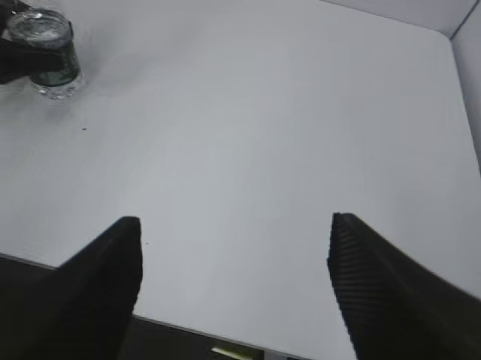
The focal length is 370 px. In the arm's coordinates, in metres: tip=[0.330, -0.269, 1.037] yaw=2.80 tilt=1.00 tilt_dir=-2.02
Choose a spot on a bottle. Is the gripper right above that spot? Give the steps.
Bottle: at (68, 66)
Spot straight below the gripper: (185, 348)
Error right in the image ~ -0.156 m
Error up in the image ~ 0.287 m
Image right, in the arm's axes = (cos(yaw), sin(yaw)) = (cos(2.80), sin(2.80)) = (-0.942, 0.335)
Image up, in the arm's axes = (-sin(yaw), cos(yaw)) = (-0.335, -0.942)
Move = error right * image right + error up * image up = -0.156 * (-0.942, 0.335) + 0.287 * (-0.335, -0.942) = (0.051, -0.323) m
Goal = tip + move = (0.330, -0.269) + (0.051, -0.323) = (0.381, -0.592) m
Distance to move = sqrt(0.051**2 + (-0.323)**2) = 0.327 m
Lined up (within 0.02 m)? 0.327 >= 0.02, so no
